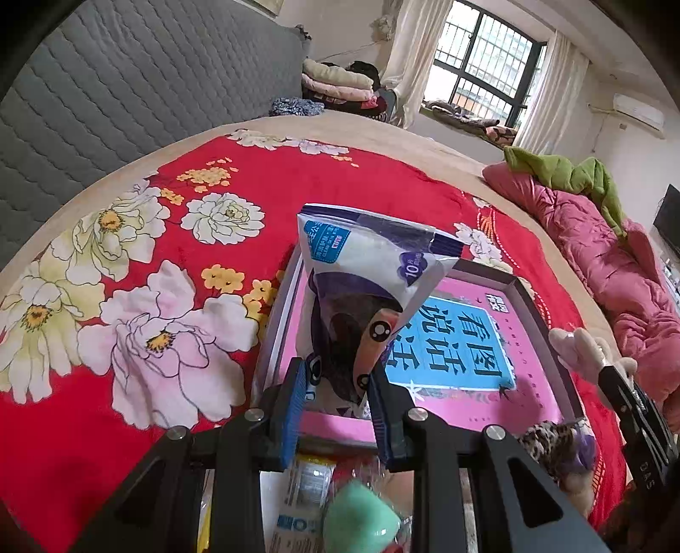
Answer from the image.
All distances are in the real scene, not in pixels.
Distance, the spot at (314,181) to the spot at (490,243)? Answer: 346 millimeters.
Out of the spot at (318,346) and the spot at (474,222), which is closer in? Answer: The spot at (318,346).
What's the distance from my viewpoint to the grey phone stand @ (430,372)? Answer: Grey phone stand not found.
The shallow box @ (272,323) is how far from the camera? Answer: 176 millimeters.
